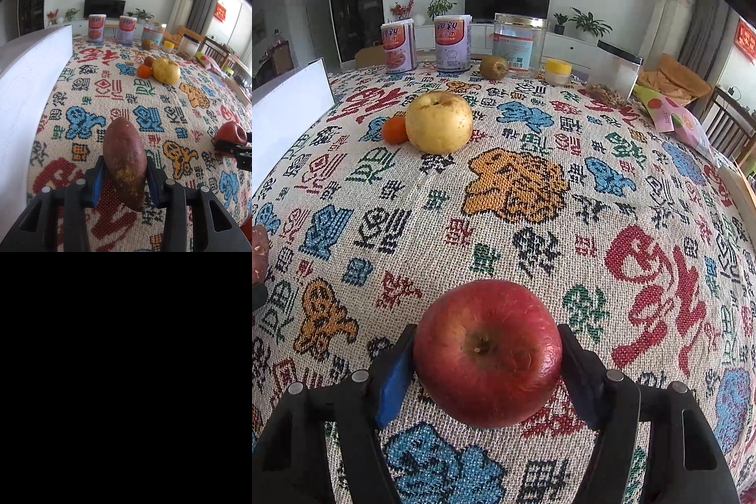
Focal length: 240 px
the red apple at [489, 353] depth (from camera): 8.4 cm.
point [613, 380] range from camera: 7.0 cm.
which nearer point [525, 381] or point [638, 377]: Point [525, 381].
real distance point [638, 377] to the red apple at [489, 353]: 11.8 cm.
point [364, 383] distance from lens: 6.2 cm.
